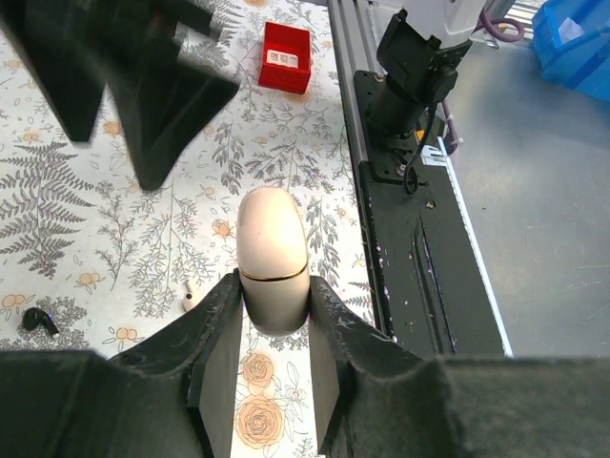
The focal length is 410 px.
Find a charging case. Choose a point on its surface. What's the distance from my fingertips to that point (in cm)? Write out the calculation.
Where the fingertips would meet: pixel (274, 285), depth ≈ 14.9 cm
Charging case: pixel (272, 250), depth ≈ 12.4 cm
Forward = object depth − fingertip depth = 12.4 − 14.9 = -2.5 cm
Right of the fingertips ≈ 0.0 cm
Down from the fingertips ≈ -1.4 cm
Straight-line distance = √(forward² + right² + down²) = √((-2.5)² + 0.0² + (-1.4)²) = 2.9 cm
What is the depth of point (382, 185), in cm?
49.3
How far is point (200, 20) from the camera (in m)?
0.188
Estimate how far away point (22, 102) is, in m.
0.445
